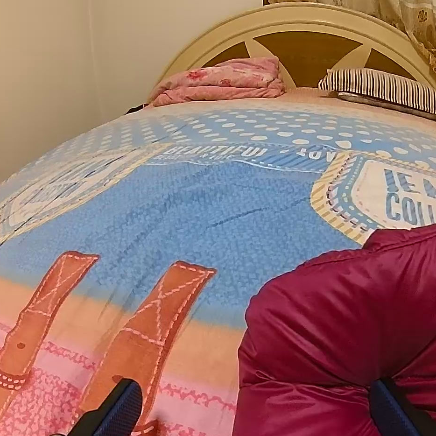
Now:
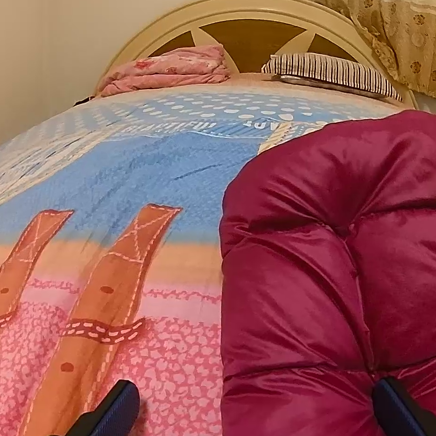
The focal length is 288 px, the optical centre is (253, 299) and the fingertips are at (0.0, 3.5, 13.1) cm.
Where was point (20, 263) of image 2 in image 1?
[38, 316]
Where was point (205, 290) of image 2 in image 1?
[228, 396]
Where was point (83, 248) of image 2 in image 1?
[102, 311]
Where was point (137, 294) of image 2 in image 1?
[152, 388]
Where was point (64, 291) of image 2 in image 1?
[77, 365]
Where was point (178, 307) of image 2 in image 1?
[195, 414]
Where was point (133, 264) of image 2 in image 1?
[152, 347]
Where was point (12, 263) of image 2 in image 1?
[31, 312]
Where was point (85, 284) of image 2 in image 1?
[100, 361]
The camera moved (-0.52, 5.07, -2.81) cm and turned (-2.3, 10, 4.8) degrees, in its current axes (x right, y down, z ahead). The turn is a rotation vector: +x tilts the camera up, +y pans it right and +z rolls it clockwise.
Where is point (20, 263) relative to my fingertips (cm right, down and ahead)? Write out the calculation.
Match in image 1: (38, 316)
Lens distortion: too large to triangulate
Depth ≈ 17.4 cm
Right of the camera ≈ -18.8 cm
Down from the camera ≈ -2.9 cm
From the fingertips = (right, down, depth) - fingertips = (-18.8, -2.9, 17.4) - (0.0, 3.5, 13.1) = (-18.8, -6.4, 4.3) cm
Between the fingers? no
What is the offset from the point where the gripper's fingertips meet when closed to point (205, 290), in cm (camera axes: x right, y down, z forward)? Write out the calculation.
Match in image 1: (228, 396)
Lens distortion: small
With the camera's turn undone = (228, 396) rotated by (2.3, -10, -4.8) degrees = (185, 390)
Disparity in y = 390 - 290 = 100 px
Pixels from centre = 390 - 299 = 91 px
Depth = (focal length · move down - pixels from centre · move ahead) / disparity = (288 · 5.07 - 91 · (-2.81)) / 100 = (1460.16 - (-255.71)) / 100 = 1715.87 / 100 = 17.2 cm
Right of the camera = (x - centre x) · depth / focal length = (205 - 253) · 17.2 / 288 = -2.9 cm
Down from the camera = (y - centre y) · depth / focal length = (290 - 299) · 17.2 / 288 = -0.5 cm
From the fingertips = (right, down, depth) - fingertips = (-2.9, -0.5, 17.2) - (0.0, 3.5, 13.1) = (-2.9, -4.0, 4.1) cm
Between the fingers? no
